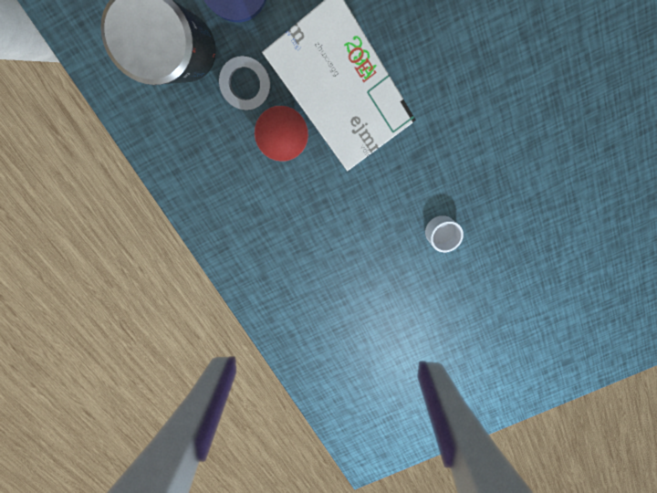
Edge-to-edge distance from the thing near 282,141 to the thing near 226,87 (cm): 0.8cm
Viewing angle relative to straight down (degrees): 24 degrees
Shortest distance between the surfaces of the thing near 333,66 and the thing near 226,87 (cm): 1.0cm
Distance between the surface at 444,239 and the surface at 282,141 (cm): 25.1cm
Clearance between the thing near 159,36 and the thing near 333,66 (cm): 5.5cm
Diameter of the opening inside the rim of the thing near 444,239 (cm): 3.6cm
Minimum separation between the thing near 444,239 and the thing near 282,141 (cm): 18.8cm
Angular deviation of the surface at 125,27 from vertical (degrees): 90 degrees
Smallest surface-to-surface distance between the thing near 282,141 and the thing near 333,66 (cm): 0.7cm
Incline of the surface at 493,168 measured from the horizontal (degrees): 0 degrees
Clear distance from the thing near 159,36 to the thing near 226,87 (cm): 1.1cm
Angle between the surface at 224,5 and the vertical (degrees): 90 degrees
